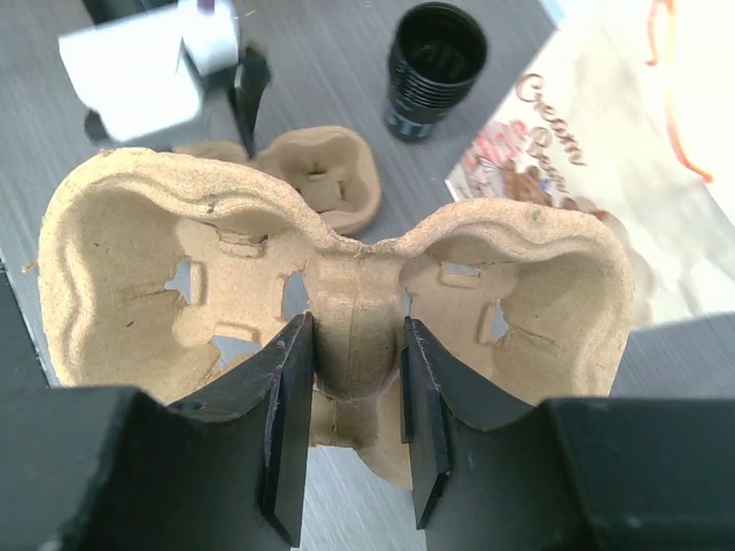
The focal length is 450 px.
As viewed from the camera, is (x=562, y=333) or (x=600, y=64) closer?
(x=562, y=333)

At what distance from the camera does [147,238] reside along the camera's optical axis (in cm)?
16.9

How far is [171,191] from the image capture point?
5.34 inches

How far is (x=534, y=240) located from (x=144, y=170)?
0.121 metres

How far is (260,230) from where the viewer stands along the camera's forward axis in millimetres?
166

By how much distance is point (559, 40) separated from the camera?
0.981 feet

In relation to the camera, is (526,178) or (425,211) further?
(425,211)

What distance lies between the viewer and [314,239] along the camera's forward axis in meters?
0.137

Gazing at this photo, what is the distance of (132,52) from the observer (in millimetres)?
184

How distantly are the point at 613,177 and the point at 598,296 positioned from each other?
17.4 centimetres

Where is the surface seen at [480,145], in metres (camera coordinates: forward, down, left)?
(0.428, -0.124, -0.106)

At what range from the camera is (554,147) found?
34.1 centimetres

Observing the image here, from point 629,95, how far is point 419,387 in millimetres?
259

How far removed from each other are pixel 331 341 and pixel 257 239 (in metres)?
0.058

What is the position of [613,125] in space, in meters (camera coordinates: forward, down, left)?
(0.282, -0.094, -0.155)

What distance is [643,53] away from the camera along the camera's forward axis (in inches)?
9.81
